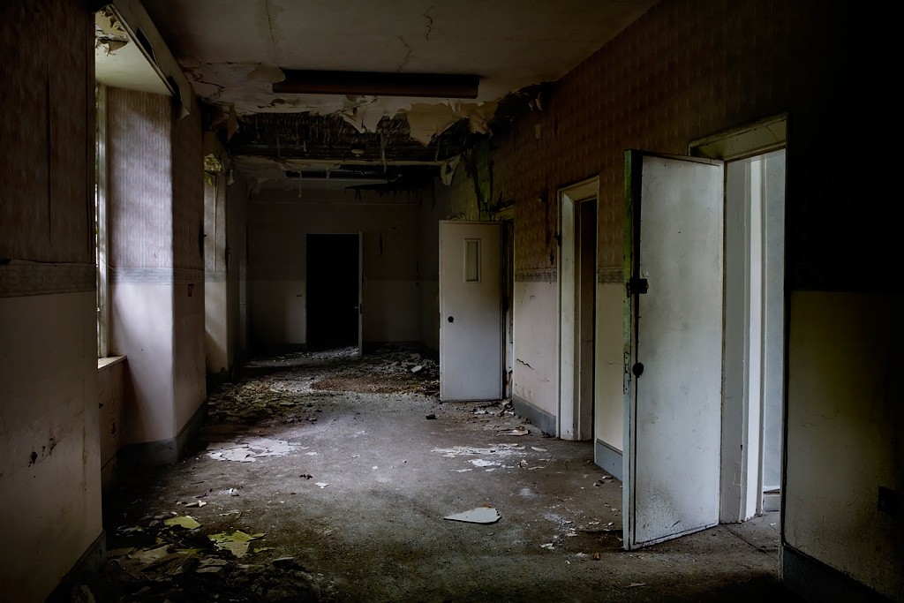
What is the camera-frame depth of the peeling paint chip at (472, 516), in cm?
324.8
